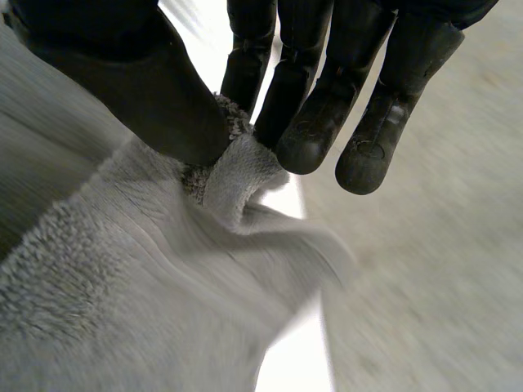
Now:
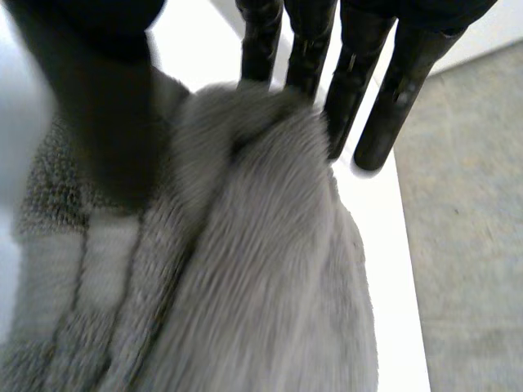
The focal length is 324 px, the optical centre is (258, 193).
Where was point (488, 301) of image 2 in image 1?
[359, 221]
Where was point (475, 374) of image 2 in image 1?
[349, 283]
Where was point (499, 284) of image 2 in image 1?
[367, 205]
